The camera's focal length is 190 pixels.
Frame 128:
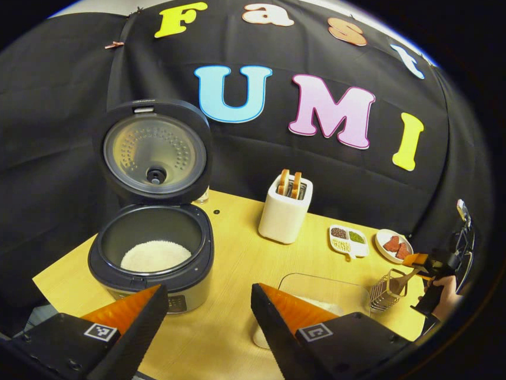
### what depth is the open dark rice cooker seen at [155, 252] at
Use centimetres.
36.4 cm

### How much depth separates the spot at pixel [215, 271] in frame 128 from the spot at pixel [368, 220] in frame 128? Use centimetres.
36.1 cm

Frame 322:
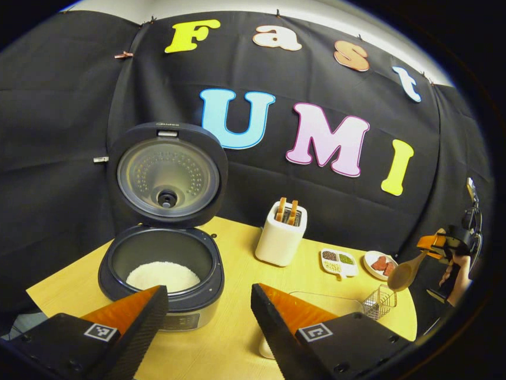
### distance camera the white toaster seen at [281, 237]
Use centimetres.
52.7 cm

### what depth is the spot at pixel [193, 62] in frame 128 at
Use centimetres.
62.4 cm

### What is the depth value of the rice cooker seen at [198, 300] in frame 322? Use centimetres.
23.3 cm

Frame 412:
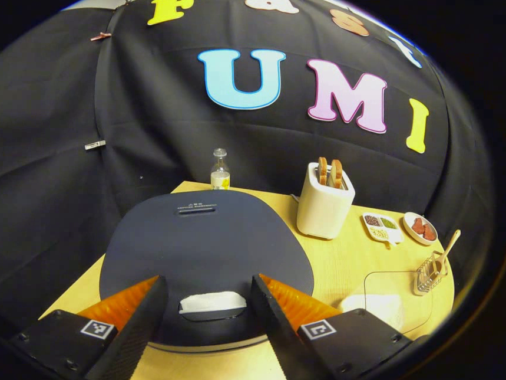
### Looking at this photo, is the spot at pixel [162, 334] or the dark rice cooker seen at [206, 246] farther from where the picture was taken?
The dark rice cooker seen at [206, 246]

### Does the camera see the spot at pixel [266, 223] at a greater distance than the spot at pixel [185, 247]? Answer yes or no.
Yes

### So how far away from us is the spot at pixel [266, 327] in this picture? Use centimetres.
9.3 cm

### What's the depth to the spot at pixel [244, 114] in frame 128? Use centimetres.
70.3 cm

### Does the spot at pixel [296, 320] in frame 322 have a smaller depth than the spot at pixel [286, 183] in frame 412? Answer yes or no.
Yes

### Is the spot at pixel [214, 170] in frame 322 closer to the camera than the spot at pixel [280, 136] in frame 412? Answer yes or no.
Yes

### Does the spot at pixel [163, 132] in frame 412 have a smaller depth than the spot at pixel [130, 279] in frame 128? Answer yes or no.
No

